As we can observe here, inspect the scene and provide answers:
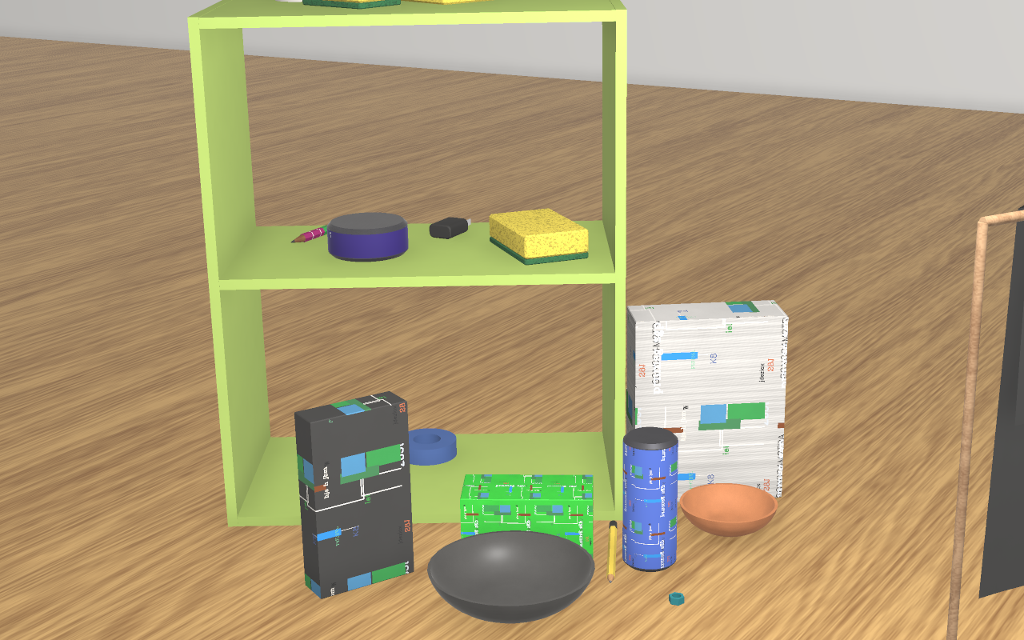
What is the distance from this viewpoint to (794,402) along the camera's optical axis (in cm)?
191.7

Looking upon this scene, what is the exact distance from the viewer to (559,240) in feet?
5.082

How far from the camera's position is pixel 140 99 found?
14.646 feet

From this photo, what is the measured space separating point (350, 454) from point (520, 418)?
19.68 inches

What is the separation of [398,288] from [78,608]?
1.108m

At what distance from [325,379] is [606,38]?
675 mm

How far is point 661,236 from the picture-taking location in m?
2.760

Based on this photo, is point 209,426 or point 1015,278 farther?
point 209,426

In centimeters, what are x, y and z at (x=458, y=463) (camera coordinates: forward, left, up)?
(171.7, 6.1, -16.3)

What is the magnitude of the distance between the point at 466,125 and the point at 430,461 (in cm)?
232.4

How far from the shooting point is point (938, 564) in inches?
58.17

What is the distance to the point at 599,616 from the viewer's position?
1.389 metres

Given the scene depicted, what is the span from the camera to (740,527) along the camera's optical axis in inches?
59.61

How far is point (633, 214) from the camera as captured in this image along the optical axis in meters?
2.929

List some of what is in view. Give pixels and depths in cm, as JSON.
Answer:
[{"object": "nut", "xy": [676, 598], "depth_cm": 140.5}, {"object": "sponge", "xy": [538, 236], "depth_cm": 154.0}]

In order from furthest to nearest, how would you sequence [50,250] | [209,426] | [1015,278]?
[50,250]
[209,426]
[1015,278]

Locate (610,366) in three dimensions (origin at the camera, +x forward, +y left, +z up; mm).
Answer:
(1626, -105, -50)

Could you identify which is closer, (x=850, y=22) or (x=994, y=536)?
(x=994, y=536)
